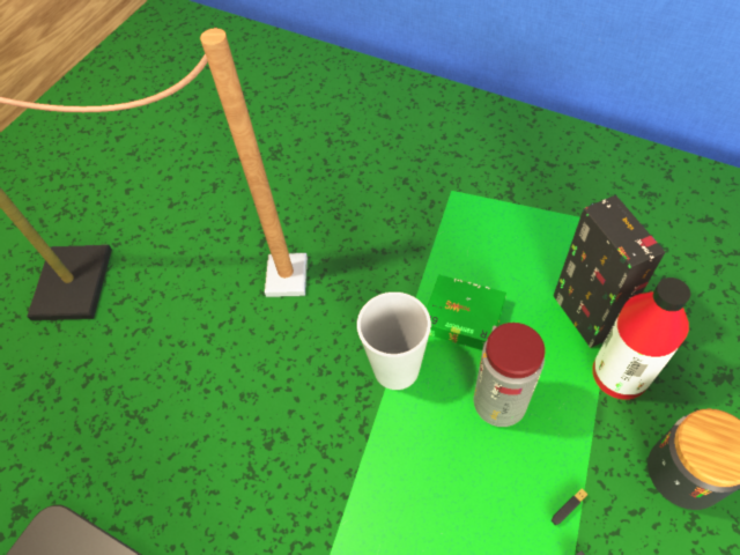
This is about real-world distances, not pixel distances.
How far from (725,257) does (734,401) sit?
203 millimetres

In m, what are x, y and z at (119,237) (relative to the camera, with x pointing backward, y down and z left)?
(-0.917, -0.056, 0.354)

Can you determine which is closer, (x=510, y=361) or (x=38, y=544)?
(x=510, y=361)

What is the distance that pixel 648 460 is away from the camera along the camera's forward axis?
2.296 ft

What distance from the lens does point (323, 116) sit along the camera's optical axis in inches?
40.35

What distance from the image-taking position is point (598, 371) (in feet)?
2.439

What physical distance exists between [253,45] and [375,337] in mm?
641

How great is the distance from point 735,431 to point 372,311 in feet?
1.238

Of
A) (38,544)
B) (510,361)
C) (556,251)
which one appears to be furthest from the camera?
(556,251)

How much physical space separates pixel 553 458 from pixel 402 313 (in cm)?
22.9

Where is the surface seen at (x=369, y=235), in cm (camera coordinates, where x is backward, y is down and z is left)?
(-89.3, -5.8, 0.1)

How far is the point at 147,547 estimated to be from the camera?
68.9 cm

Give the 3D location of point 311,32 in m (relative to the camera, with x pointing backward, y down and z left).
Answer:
(-1.205, -0.455, 0.109)

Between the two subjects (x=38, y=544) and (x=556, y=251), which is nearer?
(x=38, y=544)

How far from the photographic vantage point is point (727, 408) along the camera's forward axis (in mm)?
732

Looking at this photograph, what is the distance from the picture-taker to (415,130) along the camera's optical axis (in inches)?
39.23

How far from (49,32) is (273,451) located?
0.796 m

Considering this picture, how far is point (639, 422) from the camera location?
0.730 m

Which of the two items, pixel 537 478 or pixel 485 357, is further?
pixel 537 478

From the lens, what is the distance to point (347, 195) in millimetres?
934

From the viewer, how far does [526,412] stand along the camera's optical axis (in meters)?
0.744

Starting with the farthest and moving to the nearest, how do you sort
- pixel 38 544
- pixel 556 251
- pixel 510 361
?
pixel 556 251 → pixel 38 544 → pixel 510 361

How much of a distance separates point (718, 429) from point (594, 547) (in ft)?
0.564
